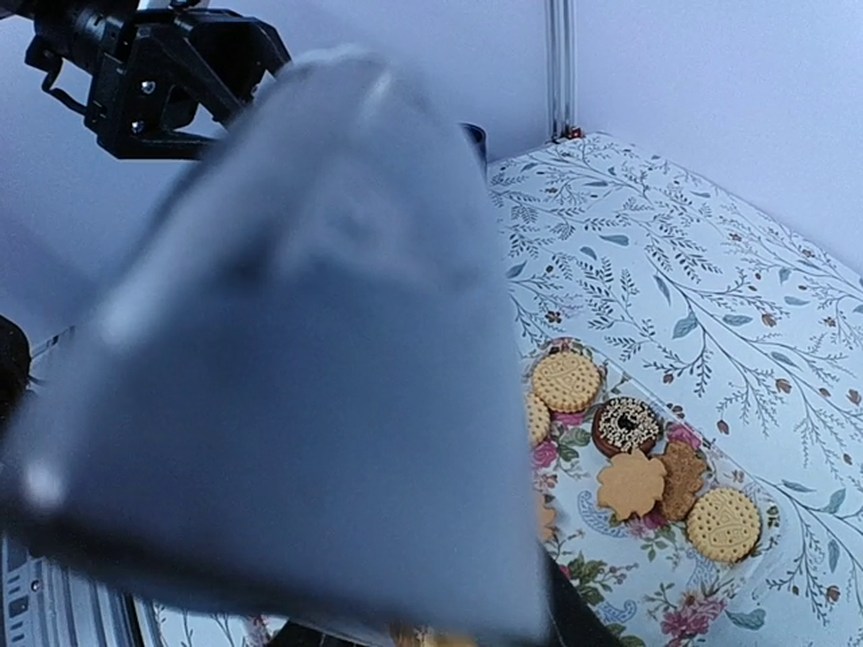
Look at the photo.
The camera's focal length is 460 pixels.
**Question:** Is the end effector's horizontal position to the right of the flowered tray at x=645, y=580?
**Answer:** no

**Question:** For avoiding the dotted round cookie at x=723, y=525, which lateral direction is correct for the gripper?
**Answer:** left

